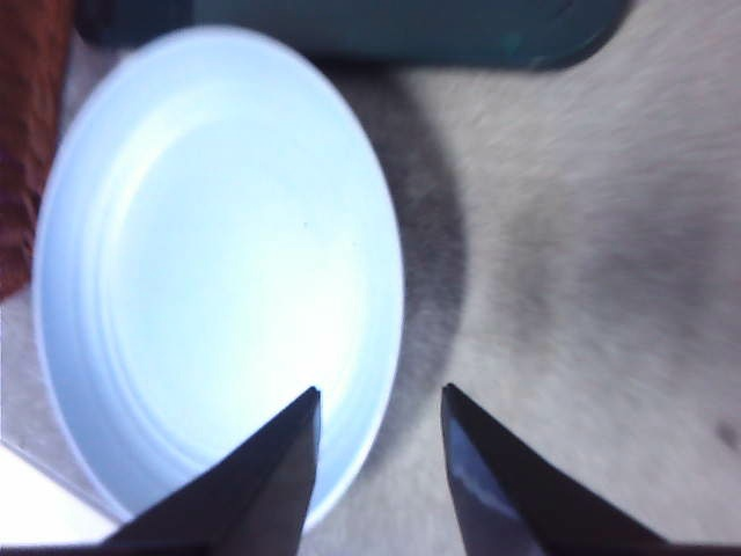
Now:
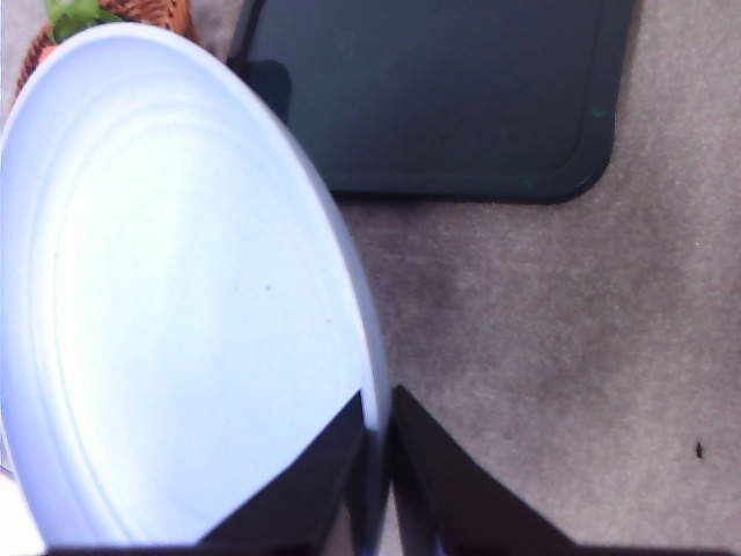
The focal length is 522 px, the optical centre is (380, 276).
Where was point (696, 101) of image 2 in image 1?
out of view
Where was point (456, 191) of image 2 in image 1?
[410, 51]
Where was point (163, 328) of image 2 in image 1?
out of view
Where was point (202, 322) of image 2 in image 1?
out of view
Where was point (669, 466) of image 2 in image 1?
[680, 447]
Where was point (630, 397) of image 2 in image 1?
[635, 355]
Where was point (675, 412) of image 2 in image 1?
[696, 379]
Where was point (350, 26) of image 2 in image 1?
out of view
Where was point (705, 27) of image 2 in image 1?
out of view
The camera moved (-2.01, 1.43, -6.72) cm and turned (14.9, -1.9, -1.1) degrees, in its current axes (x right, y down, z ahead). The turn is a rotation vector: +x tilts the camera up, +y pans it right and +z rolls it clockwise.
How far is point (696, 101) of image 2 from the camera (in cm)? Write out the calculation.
In image 1: out of view, so can't triangulate
Depth by eye ≈ 21.6 cm
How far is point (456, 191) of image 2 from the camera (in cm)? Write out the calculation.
In image 1: (410, 51)
Lens distortion: small
Corrected for the turn = (410, 51) rotated by (-14.9, 1.9, 1.1) degrees = (427, 199)
Shift in x = 427 - 456 = -29 px
Pixels from centre = 427 - 380 = 47 px
Depth = (focal length * move right - pixels from centre * move ahead) / shift = (522 * (-2.01) - 47 * (-6.72)) / (-29) = (-1049.22 - (-315.84)) / (-29) = -733.38 / (-29) = 25.3 cm
